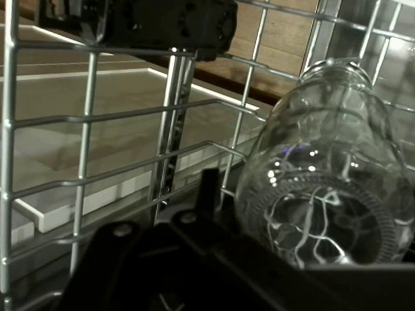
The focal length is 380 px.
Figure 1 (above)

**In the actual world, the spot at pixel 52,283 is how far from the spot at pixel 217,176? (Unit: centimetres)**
about 25.5 cm

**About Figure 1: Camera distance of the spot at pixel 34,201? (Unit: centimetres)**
about 35.3 cm

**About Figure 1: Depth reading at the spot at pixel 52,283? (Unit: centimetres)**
about 34.2 cm

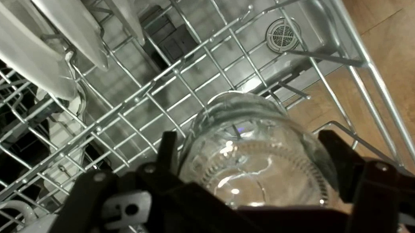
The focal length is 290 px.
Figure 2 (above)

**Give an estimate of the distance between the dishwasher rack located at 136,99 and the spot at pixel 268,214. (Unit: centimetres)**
about 25.6 cm

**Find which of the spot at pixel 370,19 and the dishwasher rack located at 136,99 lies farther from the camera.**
the spot at pixel 370,19

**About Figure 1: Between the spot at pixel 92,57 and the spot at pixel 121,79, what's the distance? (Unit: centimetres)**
about 60.1 cm

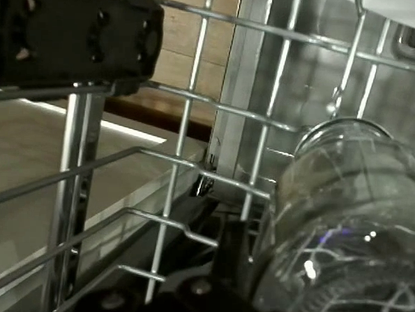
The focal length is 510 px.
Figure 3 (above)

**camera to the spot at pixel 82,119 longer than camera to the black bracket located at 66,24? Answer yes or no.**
yes

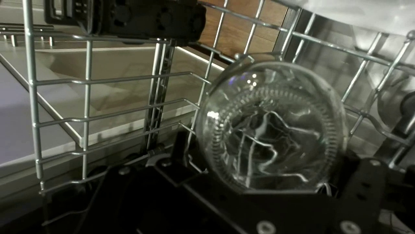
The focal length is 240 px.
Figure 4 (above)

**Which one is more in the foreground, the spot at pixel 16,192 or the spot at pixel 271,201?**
the spot at pixel 271,201

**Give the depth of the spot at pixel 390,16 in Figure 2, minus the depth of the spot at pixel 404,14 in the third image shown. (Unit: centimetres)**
61.6 cm

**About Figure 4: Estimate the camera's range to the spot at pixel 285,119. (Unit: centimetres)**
about 13.9 cm

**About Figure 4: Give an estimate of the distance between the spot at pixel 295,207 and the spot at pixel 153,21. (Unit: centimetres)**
about 22.3 cm

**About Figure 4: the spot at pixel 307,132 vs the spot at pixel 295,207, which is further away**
the spot at pixel 307,132

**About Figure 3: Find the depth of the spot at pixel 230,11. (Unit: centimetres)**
about 90.7 cm

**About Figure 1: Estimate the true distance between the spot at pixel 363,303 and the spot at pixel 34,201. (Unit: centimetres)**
about 32.9 cm

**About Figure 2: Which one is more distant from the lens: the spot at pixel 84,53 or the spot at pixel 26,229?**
the spot at pixel 26,229

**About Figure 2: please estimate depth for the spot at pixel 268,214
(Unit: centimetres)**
about 9.5 cm

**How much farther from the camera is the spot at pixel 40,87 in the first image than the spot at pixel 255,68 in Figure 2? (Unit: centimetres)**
33.3 cm

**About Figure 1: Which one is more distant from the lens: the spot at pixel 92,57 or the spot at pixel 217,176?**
the spot at pixel 92,57

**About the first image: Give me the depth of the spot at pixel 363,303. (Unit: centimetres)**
about 8.1 cm

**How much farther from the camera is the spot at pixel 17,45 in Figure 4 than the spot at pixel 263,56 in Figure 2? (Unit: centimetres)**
21.2 cm

